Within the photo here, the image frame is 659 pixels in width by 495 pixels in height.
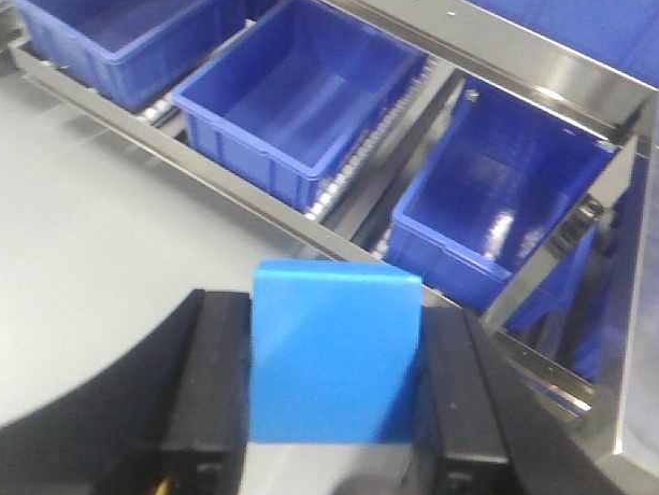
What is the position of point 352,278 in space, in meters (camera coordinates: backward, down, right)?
(-0.104, 0.006, 0.004)

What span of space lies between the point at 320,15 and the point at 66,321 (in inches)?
32.16

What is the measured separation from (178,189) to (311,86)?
1.315 ft

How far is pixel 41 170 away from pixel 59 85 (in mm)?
196

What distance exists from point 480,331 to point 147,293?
1.055 m

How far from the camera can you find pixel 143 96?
1.192 m

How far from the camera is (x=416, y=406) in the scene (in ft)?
0.347

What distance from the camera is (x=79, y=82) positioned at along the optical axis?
3.832 feet

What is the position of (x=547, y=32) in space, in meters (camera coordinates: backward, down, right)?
(-0.619, -0.250, 0.254)

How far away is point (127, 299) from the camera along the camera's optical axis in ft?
3.507

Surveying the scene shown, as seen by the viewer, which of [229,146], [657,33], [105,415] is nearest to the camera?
[105,415]

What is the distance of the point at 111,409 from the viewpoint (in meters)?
0.073

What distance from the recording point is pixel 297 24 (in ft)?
3.678

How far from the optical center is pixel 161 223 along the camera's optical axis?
44.48 inches

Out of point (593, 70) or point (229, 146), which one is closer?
point (593, 70)

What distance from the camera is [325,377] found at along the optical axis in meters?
0.111

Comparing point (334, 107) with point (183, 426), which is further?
point (334, 107)

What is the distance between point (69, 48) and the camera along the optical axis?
3.478 ft

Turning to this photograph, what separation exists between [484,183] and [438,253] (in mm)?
507

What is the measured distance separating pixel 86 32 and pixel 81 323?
2.351 feet

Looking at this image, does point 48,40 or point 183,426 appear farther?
point 48,40

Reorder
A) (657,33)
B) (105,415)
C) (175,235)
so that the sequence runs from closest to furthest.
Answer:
(105,415)
(657,33)
(175,235)

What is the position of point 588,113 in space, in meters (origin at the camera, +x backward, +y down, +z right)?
(-0.672, -0.168, 0.325)
